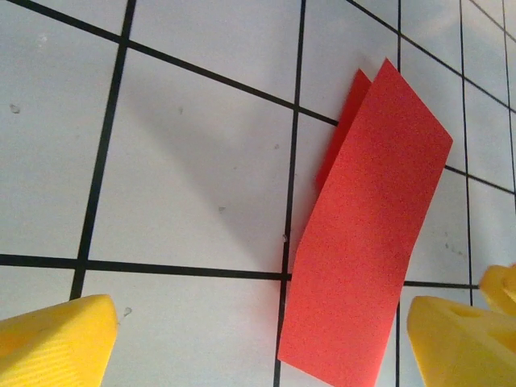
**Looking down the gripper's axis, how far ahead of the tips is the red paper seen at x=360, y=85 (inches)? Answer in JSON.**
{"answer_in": 6.7}

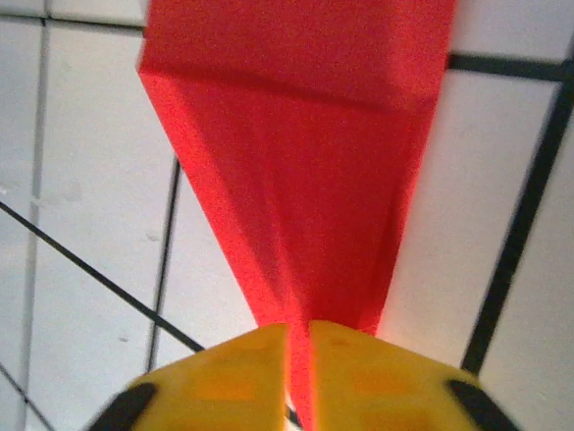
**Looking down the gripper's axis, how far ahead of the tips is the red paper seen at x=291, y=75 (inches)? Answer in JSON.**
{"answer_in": 1.2}

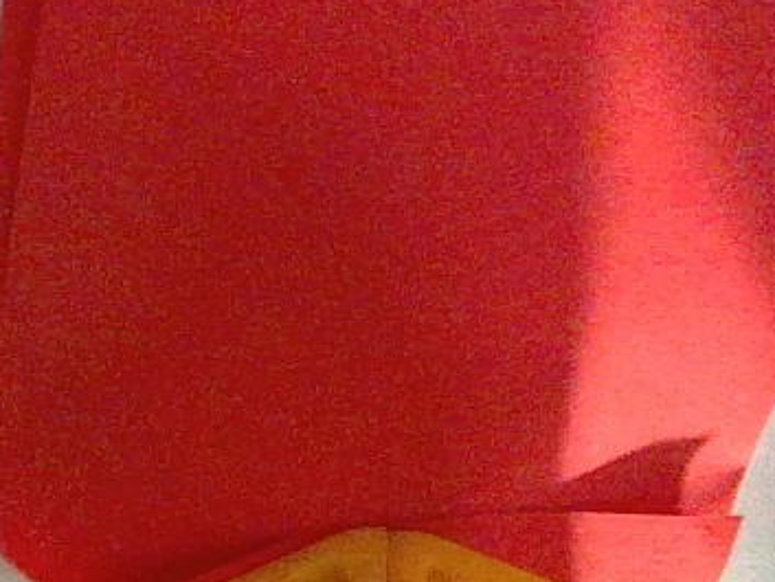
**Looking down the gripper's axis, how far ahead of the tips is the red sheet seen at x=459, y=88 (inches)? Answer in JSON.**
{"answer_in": 0.4}

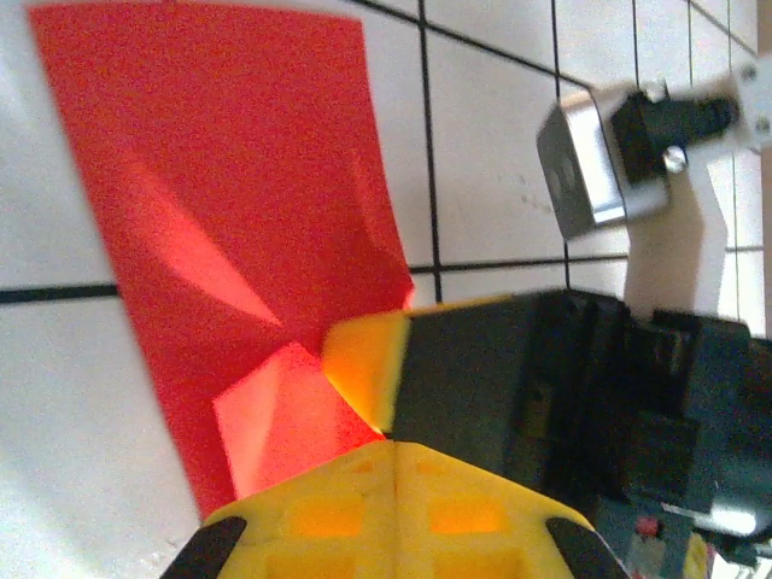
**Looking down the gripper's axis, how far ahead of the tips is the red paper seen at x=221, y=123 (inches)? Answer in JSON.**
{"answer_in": 3.1}

